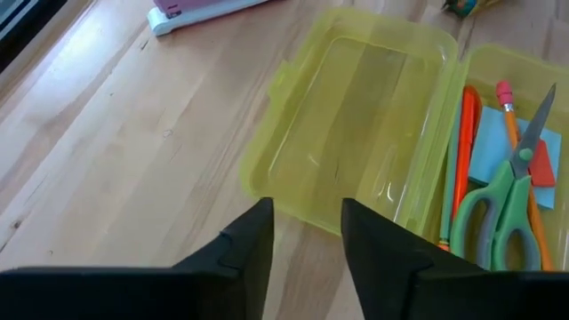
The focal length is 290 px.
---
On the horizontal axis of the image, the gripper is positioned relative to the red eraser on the left.
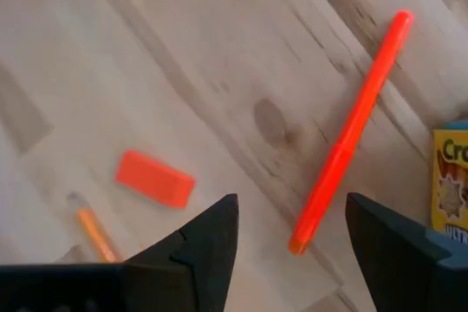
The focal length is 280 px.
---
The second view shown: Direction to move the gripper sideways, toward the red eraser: left.
